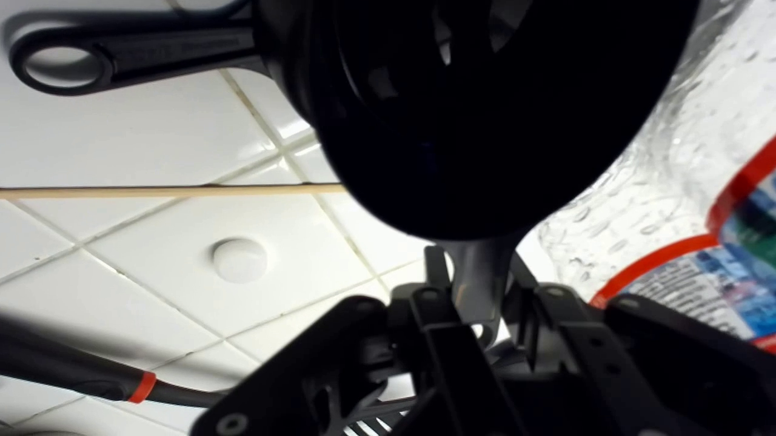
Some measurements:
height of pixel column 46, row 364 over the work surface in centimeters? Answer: 2.1 centimeters
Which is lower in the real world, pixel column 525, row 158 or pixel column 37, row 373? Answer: pixel column 37, row 373
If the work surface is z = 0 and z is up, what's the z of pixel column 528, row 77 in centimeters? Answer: 3.9 centimeters
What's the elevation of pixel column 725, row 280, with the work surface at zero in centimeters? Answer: 11.2 centimeters
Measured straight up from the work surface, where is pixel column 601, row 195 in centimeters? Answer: 6.5 centimeters
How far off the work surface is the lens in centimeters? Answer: 16.8 centimeters
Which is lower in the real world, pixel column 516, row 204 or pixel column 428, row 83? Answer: pixel column 428, row 83
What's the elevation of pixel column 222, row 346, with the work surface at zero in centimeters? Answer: 0.0 centimeters
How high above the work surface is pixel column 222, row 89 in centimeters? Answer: 0.0 centimeters
